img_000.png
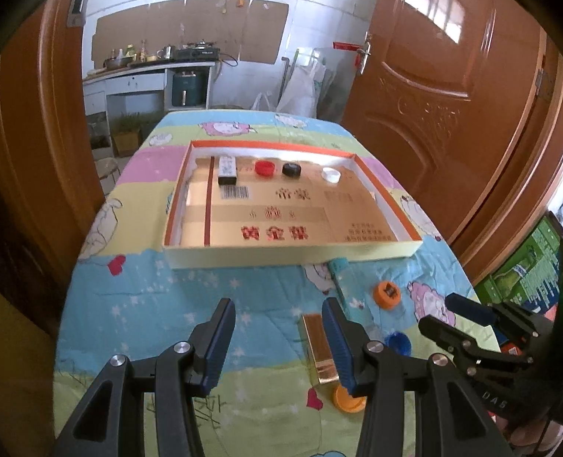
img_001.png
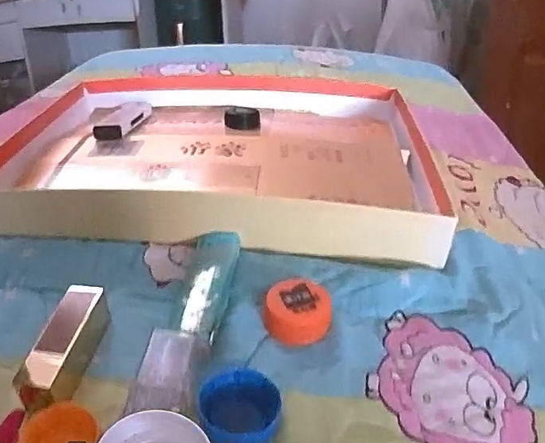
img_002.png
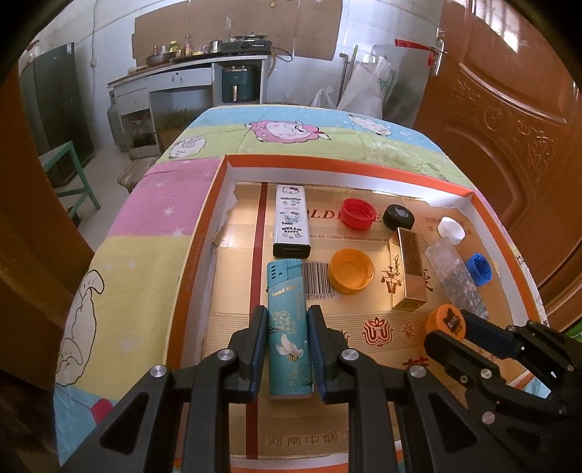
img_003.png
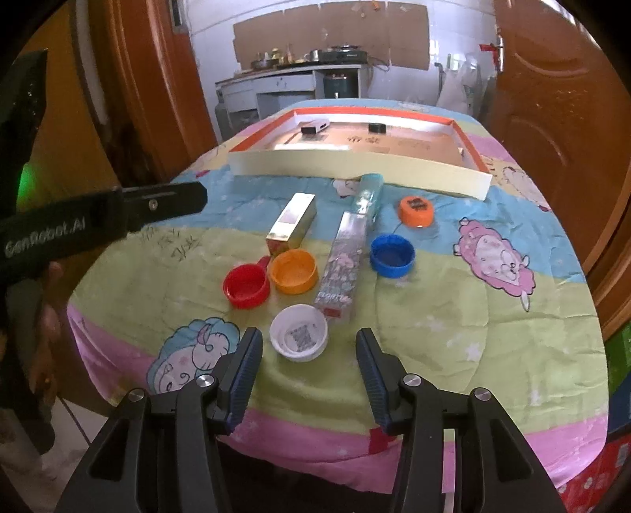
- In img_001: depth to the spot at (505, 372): 20.0 centimetres
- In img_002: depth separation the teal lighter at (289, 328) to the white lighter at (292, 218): 4.7 centimetres
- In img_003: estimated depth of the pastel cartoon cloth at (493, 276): 14.3 centimetres
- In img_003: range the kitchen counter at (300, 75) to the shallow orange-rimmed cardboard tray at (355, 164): 170.0 centimetres
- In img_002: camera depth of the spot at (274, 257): 15.3 centimetres
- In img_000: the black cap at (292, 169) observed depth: 34.4 centimetres
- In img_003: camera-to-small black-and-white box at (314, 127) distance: 32.9 centimetres
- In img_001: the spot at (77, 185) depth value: 31.9 centimetres
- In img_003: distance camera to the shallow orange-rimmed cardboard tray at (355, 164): 22.7 centimetres
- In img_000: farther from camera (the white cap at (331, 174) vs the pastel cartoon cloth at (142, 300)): the white cap
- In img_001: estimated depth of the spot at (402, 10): 144.3 centimetres
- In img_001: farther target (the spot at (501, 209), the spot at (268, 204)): the spot at (501, 209)
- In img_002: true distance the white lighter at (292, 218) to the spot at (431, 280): 12.2 centimetres
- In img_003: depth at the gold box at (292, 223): 17.8 centimetres
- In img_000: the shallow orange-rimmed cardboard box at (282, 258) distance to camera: 21.6 centimetres
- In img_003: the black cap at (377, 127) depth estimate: 32.7 centimetres
